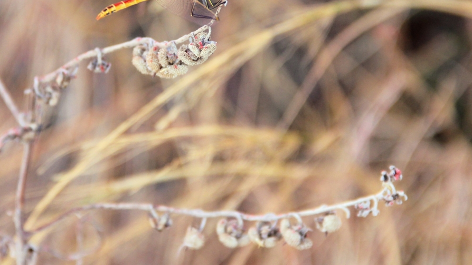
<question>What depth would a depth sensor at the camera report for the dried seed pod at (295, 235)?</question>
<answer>Approx. 15.9 centimeters.</answer>
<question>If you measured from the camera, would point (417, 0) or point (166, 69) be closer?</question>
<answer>Point (166, 69).</answer>
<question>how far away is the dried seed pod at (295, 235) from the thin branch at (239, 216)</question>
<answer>Approx. 1.6 centimeters.</answer>
